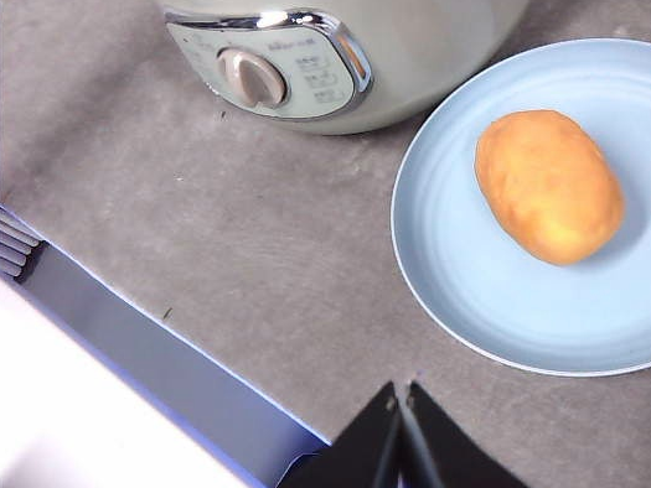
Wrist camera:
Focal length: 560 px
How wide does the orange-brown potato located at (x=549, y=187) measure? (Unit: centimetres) 5.8 centimetres
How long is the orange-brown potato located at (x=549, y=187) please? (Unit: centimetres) 8.5 centimetres
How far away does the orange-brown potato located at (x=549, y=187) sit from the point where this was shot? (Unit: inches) 10.4 inches
